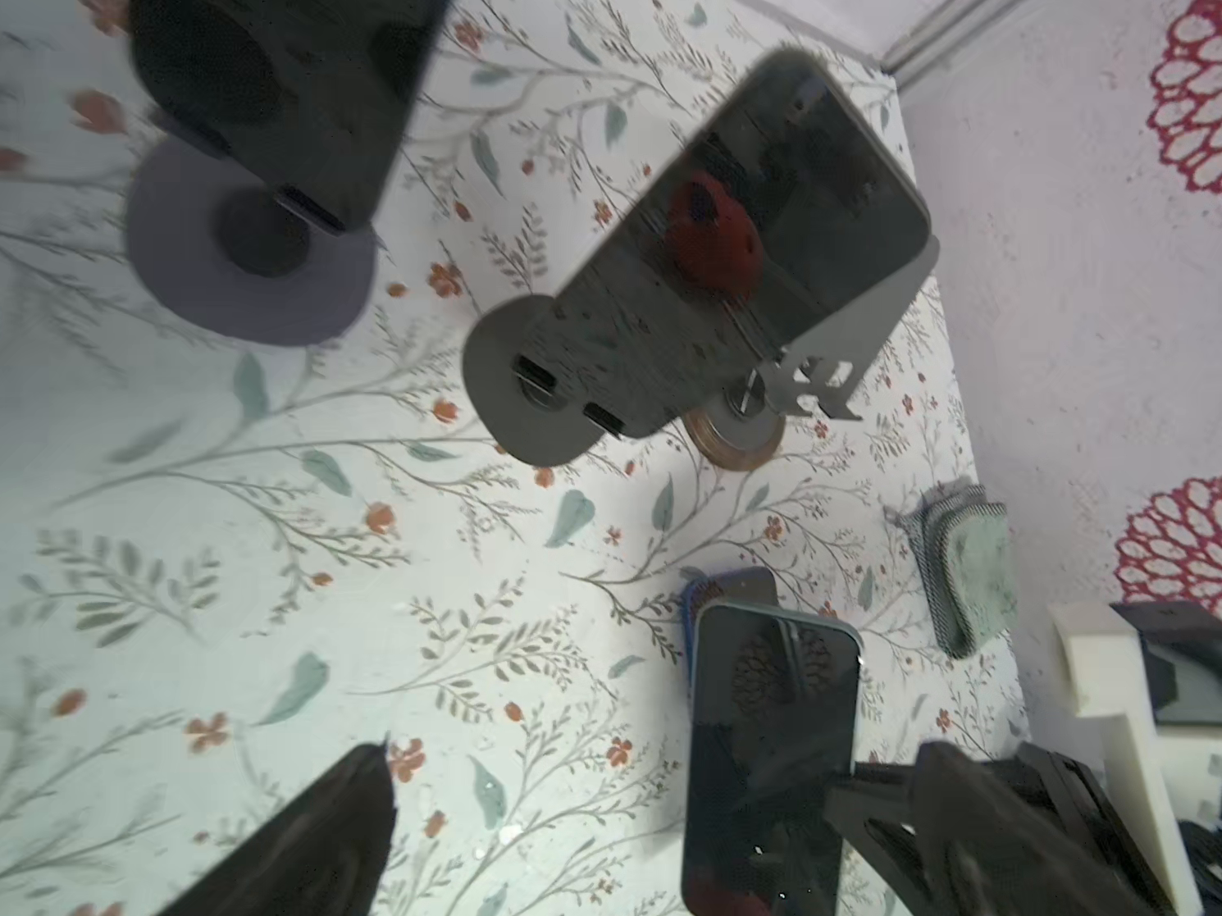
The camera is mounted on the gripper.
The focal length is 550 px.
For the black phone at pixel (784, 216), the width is 7.0 centimeters.
